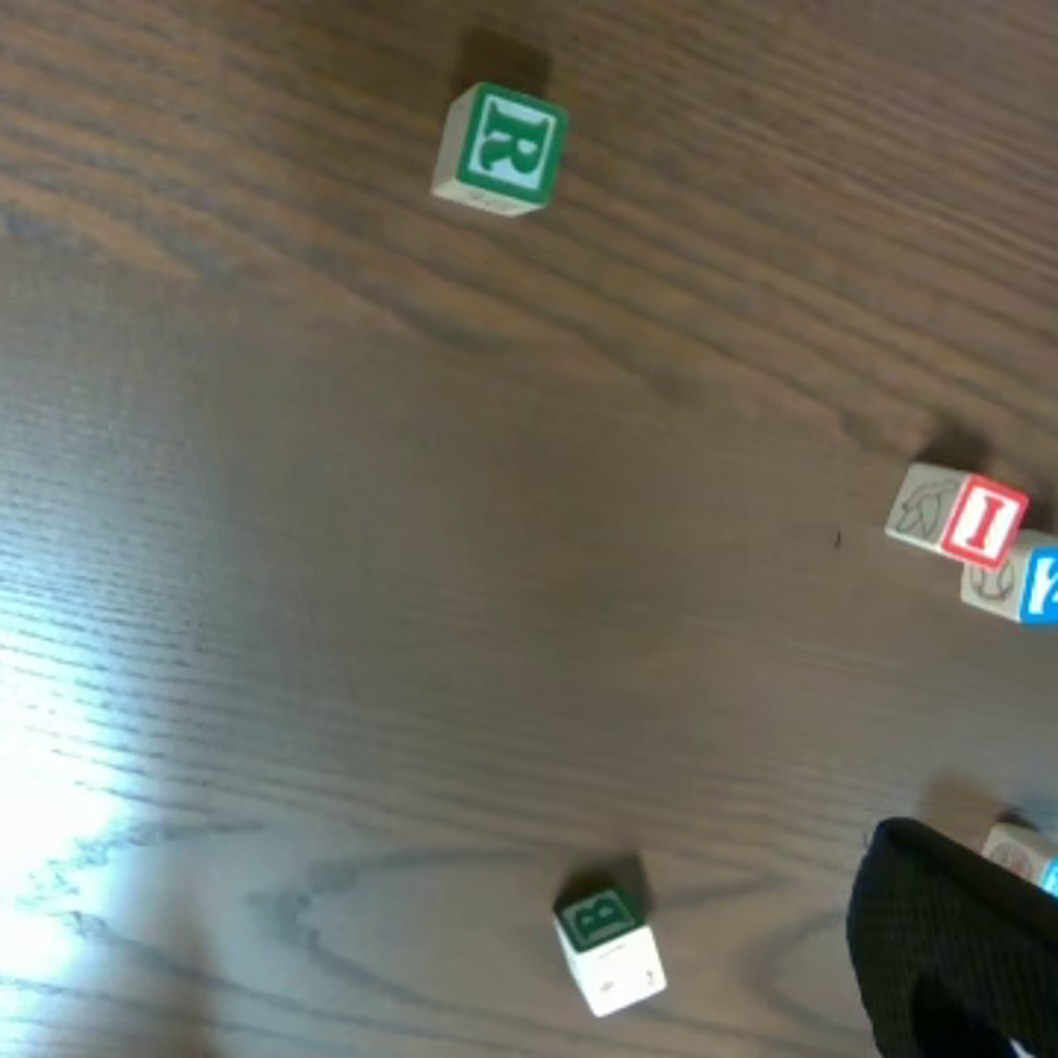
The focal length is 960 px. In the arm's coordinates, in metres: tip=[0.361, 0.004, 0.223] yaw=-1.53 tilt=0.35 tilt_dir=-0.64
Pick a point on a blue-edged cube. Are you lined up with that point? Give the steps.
Blue-edged cube: pixel (1033, 589)
Where the gripper would land: (238, 500)
Error right in the image ≈ 0.293 m
Error up in the image ≈ -0.036 m
Image right, in the arm's axes = (cos(yaw), sin(yaw)) = (cos(-1.53), sin(-1.53)) = (0.041, -0.999)
Image up, in the arm's axes = (-sin(yaw), cos(yaw)) = (0.999, 0.041)
Move = error right · image right + error up · image up = 0.293 · (0.041, -0.999) + (-0.036) · (0.999, 0.041) = (-0.024, -0.294) m
New position = tip + move = (0.361, 0.004) + (-0.024, -0.294) = (0.337, -0.290) m
Distance to move = √((-0.024)² + (-0.294)²) = 0.295 m
Lined up (within 0.02 m)? 0.295 ≥ 0.02, so no
